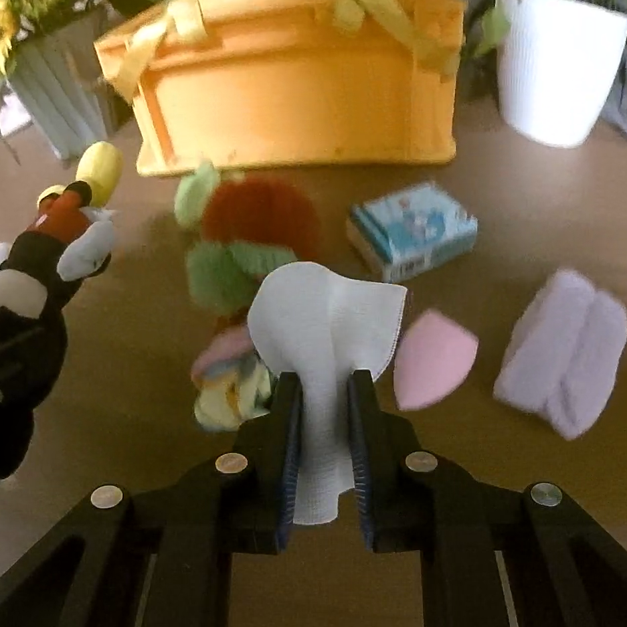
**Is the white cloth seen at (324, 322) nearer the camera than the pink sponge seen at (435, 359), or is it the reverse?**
white cloth

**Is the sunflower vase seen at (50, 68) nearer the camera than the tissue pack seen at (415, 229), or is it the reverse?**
tissue pack

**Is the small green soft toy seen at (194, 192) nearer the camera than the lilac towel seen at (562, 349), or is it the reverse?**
lilac towel

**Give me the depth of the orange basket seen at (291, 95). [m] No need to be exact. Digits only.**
0.30

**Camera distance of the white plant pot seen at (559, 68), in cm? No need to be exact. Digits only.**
29

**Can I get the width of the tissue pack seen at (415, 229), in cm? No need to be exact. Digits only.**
8

